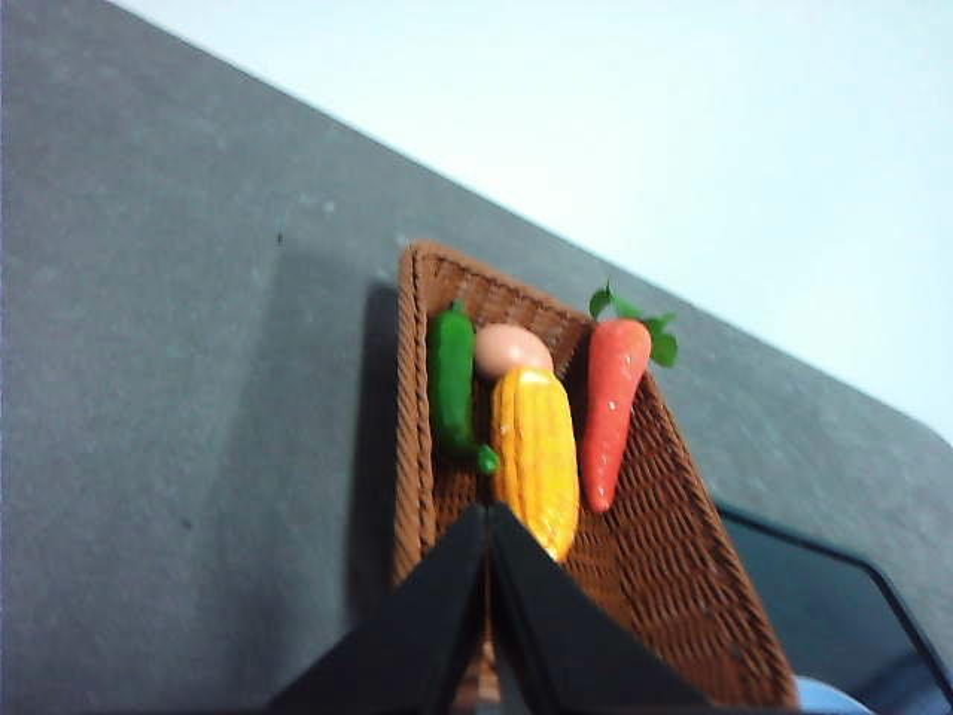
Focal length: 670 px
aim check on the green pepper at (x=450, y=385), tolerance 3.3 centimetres Nope.
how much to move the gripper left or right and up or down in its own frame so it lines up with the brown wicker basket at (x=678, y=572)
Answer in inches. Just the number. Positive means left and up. -4.0, -6.5
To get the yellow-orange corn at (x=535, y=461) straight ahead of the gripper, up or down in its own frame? down
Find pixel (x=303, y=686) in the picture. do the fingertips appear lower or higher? Higher.
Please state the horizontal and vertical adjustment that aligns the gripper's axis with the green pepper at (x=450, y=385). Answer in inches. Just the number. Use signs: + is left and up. 0.9, -3.0
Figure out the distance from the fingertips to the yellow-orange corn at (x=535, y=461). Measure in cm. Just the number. 22.0
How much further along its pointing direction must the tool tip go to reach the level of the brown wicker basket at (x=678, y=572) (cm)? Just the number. 19.6
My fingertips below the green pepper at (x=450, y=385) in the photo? Yep.
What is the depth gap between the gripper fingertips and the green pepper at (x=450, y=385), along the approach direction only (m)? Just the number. 0.245
